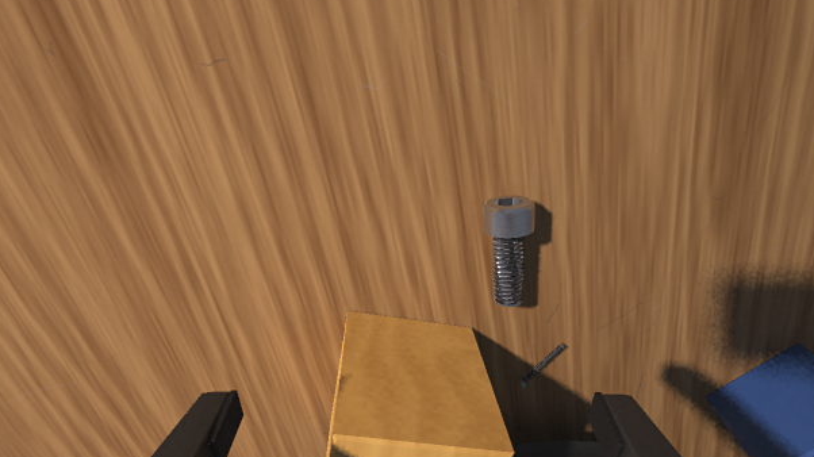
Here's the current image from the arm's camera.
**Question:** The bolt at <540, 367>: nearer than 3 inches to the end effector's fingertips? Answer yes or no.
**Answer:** no

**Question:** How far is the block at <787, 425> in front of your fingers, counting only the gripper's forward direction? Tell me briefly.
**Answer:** Close to 1.9 inches.

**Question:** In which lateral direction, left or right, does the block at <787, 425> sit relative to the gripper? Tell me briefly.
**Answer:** Looks like right.

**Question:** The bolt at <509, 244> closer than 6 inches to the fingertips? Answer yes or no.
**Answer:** yes

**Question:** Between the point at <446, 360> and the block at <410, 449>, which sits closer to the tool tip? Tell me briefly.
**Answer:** The block at <410, 449> is nearer.

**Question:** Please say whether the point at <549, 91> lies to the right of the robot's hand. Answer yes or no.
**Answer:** yes

